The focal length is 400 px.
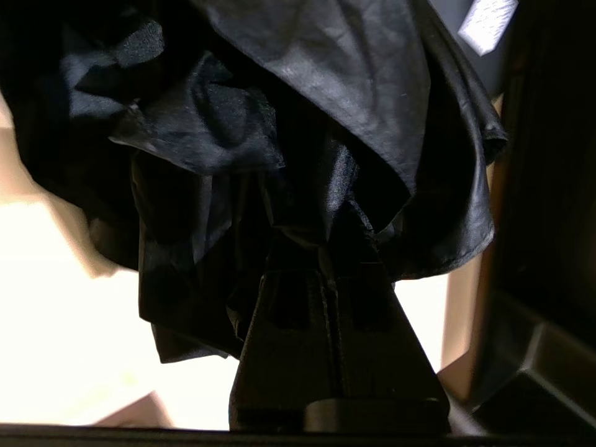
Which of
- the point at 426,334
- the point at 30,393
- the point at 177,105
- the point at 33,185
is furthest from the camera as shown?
the point at 426,334

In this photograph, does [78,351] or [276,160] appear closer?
[276,160]

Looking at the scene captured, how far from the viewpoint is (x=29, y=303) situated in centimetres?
17.9

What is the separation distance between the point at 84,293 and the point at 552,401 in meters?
0.684

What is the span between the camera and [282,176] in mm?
115

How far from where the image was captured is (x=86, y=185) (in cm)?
13.8

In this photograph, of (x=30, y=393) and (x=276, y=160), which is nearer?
(x=276, y=160)

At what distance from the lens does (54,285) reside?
0.590ft

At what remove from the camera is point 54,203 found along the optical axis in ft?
0.527

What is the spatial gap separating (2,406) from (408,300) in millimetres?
277

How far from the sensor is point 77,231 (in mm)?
171

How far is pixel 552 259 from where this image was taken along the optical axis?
1.229 feet

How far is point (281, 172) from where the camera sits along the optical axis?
0.114 meters

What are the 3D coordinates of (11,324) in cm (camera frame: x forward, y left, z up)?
(17.9, 13.3, -4.7)

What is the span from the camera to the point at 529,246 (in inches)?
15.17

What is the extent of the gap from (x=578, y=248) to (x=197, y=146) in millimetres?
360

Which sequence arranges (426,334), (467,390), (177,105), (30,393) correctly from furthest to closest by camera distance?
(467,390) > (426,334) > (30,393) > (177,105)

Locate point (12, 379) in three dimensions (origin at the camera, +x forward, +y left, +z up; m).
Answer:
(0.193, 0.143, -0.078)

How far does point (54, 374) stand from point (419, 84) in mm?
219

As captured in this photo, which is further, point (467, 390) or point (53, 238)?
point (467, 390)

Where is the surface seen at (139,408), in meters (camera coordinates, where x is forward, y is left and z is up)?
(0.246, 0.099, -0.116)
